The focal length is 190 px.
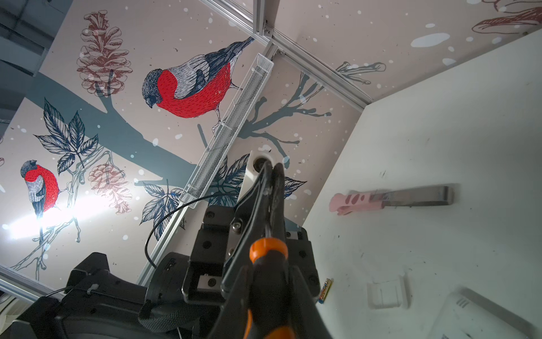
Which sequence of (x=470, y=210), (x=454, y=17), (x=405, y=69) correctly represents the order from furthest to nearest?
(x=405, y=69) → (x=454, y=17) → (x=470, y=210)

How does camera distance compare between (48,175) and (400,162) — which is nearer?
(400,162)

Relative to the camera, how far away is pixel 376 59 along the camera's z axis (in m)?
0.487

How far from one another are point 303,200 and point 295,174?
91 mm

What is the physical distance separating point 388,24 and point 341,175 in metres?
0.336

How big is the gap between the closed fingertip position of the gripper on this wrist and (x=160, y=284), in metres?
0.158

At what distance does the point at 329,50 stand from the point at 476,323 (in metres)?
0.590

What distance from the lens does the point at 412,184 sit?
1.005 feet

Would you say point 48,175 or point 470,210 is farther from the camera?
point 48,175

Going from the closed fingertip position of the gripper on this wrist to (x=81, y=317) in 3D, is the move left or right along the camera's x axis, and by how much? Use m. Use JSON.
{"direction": "left", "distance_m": 0.211}

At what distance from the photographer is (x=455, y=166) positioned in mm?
257

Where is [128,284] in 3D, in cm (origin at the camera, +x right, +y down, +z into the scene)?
(-18.8, 14.6, 25.1)

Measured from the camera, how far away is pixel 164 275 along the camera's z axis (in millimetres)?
196

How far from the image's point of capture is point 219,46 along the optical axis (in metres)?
0.623

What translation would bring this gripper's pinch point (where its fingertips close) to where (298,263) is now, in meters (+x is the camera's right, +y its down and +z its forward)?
(0.025, 0.026, 0.066)

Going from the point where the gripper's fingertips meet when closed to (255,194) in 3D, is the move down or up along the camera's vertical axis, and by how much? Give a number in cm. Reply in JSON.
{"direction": "up", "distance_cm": 3.2}

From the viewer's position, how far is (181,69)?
2.027 feet

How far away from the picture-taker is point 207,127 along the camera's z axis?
637mm

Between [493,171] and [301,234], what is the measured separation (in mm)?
232

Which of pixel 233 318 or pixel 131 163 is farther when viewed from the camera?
pixel 131 163

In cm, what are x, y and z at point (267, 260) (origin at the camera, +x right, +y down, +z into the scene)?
(-0.1, 4.1, 8.9)

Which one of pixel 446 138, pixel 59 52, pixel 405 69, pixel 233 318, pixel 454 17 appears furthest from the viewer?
pixel 59 52

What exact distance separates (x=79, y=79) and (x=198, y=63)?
1.209ft

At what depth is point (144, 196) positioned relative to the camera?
2.071 feet

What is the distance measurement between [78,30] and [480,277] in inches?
40.01

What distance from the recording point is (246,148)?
0.653 m

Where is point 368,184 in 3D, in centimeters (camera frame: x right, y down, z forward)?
(21.1, 3.5, 40.8)
